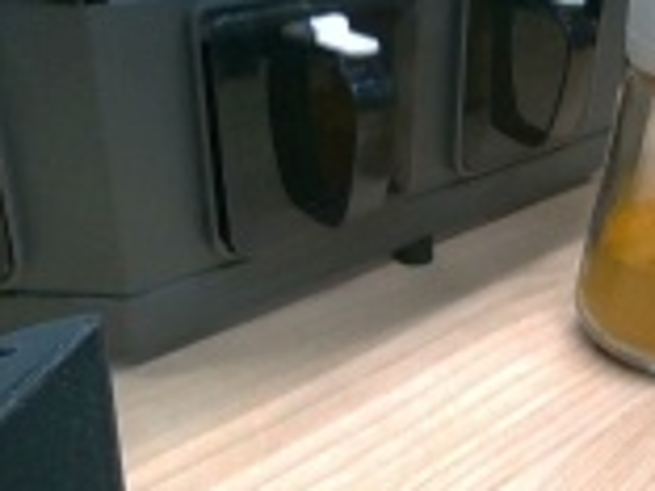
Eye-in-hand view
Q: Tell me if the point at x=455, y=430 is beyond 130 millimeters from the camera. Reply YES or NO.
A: YES
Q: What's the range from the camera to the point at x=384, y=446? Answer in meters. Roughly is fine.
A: It's roughly 0.27 meters from the lens.
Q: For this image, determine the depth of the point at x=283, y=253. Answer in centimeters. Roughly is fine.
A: The depth is 32 centimeters.
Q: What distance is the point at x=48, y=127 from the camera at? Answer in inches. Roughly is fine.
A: The camera is 10 inches from the point at x=48, y=127.
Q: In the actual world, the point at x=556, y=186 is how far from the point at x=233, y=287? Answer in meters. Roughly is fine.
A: Around 0.18 meters, point to point.
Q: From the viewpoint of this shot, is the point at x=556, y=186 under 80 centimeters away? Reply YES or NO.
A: YES
